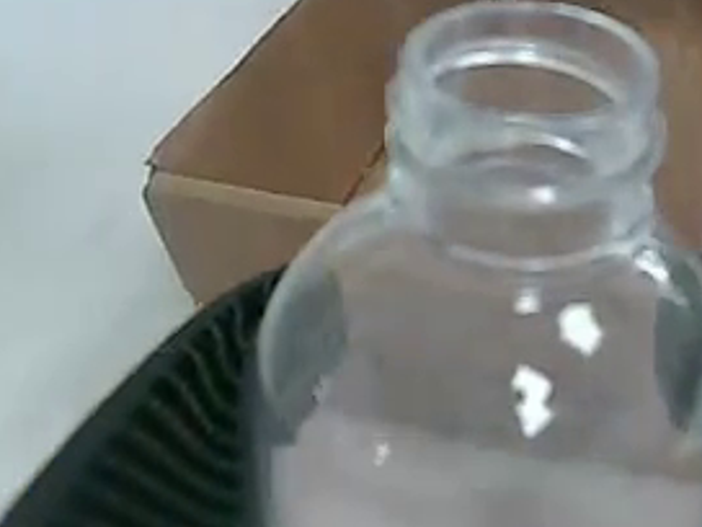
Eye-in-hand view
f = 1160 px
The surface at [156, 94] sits 386 millimetres from the camera.
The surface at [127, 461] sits 102 millimetres from the camera.
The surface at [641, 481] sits 109 millimetres from the camera.
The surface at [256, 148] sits 253 millimetres from the camera.
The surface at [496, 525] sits 112 millimetres from the camera.
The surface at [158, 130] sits 368 millimetres from the camera.
